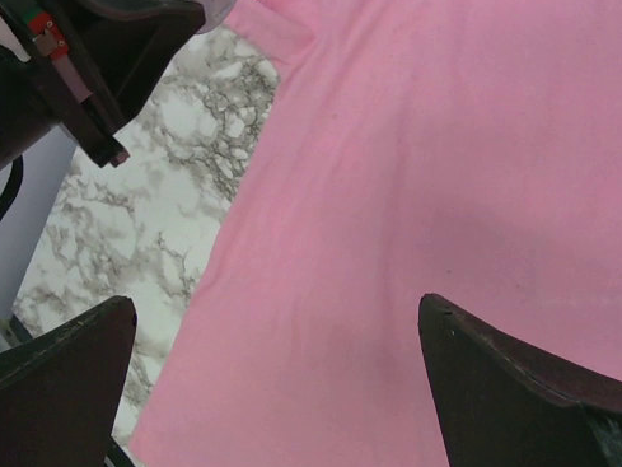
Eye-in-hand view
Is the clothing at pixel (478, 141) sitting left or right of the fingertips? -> Going by the photo, right.
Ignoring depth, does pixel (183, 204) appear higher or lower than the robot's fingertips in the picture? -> In the picture, pixel (183, 204) appears higher than the robot's fingertips.
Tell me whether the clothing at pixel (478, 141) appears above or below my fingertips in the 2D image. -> In the 2D image, the clothing at pixel (478, 141) is above the fingertips.
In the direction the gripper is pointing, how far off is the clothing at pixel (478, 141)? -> Still 21cm.
